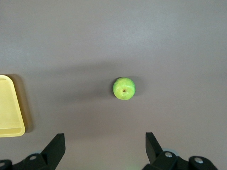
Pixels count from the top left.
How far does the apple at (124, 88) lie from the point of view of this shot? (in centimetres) Around 47.8 centimetres.
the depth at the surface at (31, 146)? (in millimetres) About 625 millimetres from the camera.
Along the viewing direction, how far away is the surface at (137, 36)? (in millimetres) I'd estimate 493 millimetres.
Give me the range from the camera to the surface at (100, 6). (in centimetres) 46.9 centimetres.
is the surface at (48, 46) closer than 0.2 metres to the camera No
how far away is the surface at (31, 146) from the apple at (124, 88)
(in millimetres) Roughly 516 millimetres.
